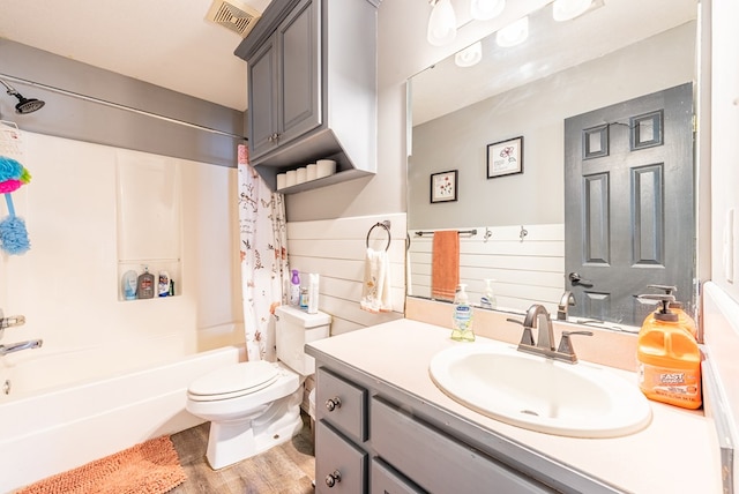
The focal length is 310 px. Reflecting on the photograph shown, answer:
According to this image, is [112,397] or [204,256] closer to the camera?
[112,397]

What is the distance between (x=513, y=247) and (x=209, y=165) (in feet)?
8.09

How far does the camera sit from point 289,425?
6.07 feet

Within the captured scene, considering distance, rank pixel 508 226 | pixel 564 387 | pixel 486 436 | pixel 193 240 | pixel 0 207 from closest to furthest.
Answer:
pixel 486 436 < pixel 564 387 < pixel 508 226 < pixel 0 207 < pixel 193 240

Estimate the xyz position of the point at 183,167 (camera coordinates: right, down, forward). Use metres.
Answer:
(-1.49, -0.63, 2.45)

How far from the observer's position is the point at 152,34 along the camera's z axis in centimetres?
182

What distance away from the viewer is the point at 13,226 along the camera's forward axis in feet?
5.57

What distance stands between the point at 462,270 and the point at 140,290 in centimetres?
230

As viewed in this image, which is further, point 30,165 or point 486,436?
point 30,165

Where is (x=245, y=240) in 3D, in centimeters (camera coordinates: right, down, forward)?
(-84, -4, 207)

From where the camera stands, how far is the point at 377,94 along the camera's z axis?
1.58 m

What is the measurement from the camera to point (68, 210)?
1988 millimetres

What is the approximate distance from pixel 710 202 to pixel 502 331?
658 mm

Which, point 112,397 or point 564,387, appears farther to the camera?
point 112,397

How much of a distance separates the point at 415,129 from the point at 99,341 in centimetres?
245

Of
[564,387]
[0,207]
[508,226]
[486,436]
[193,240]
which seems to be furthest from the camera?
[193,240]

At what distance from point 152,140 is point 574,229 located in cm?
277

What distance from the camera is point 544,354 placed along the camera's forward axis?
0.92 m

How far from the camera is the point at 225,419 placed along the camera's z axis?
4.99 ft

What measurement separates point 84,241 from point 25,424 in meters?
1.10

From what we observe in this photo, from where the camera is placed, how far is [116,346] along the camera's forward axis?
2.14 meters

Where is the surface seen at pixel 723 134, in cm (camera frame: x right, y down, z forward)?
(66, -21, 58)

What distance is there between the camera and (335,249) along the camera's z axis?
1858mm
